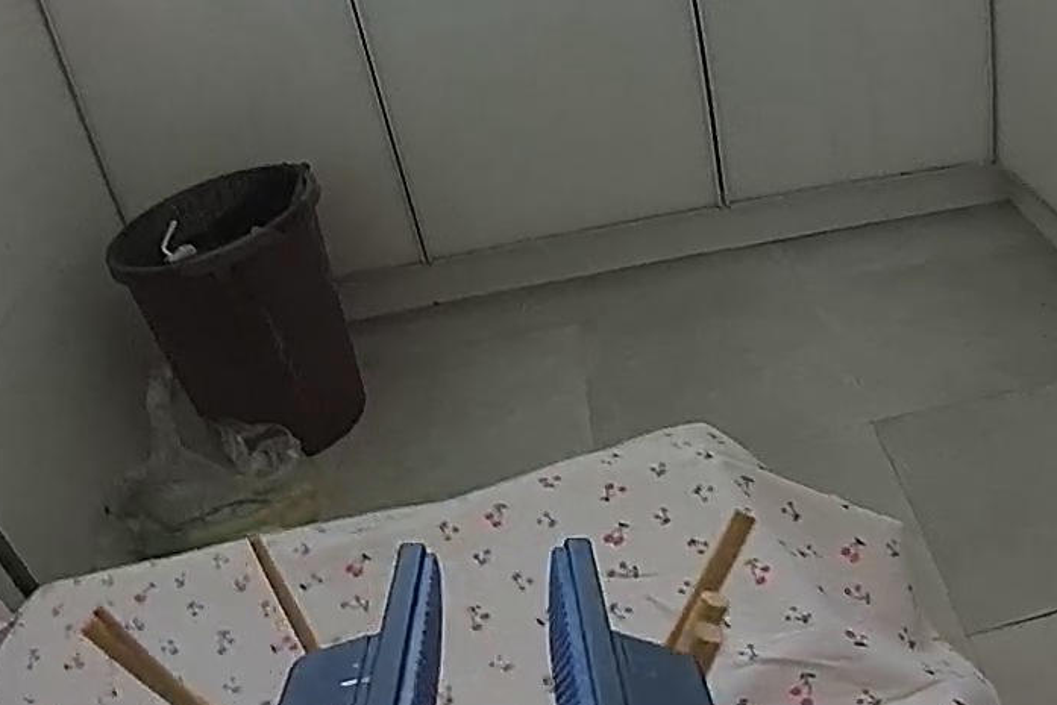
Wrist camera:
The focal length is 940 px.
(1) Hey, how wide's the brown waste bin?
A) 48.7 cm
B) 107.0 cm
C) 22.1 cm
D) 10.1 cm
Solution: C
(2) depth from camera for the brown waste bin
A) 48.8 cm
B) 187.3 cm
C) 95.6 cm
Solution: C
